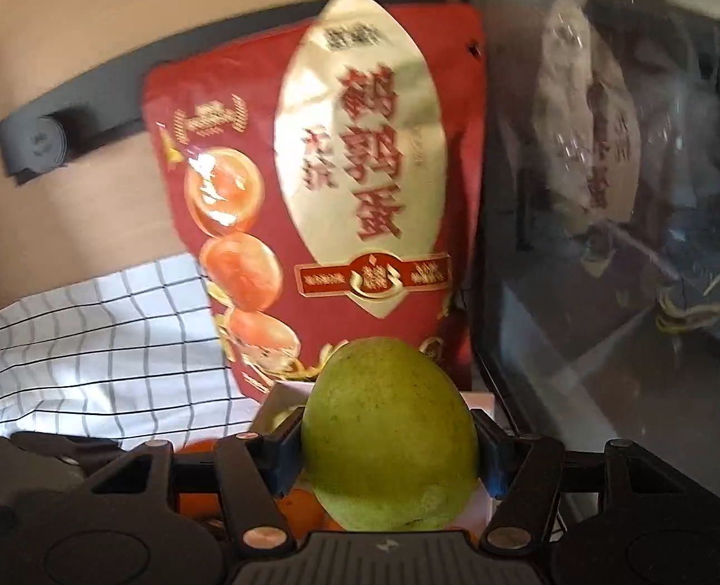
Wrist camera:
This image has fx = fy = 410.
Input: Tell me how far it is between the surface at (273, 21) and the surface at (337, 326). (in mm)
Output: About 273 mm.
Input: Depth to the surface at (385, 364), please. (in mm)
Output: It's roughly 109 mm from the lens.
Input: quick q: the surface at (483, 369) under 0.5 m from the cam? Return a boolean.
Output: true
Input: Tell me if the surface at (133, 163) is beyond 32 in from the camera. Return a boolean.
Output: false
